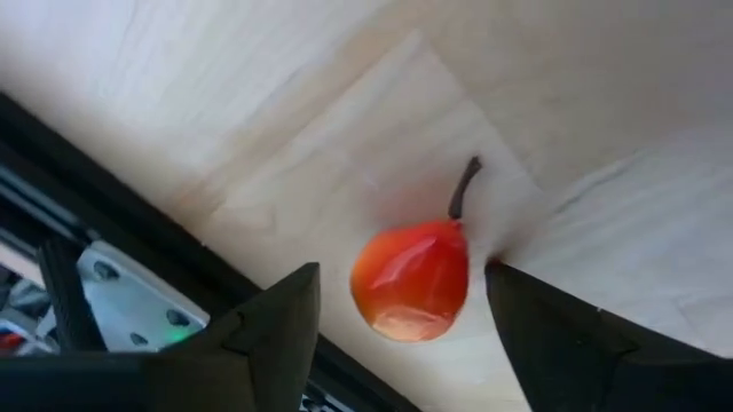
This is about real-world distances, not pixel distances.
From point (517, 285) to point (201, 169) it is 8.5 centimeters.
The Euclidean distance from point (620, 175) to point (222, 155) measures 8.9 centimeters.
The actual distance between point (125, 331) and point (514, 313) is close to 11.9 centimeters.
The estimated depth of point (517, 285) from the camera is 8.8 centimeters.
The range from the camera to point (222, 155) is 9.3 centimeters.
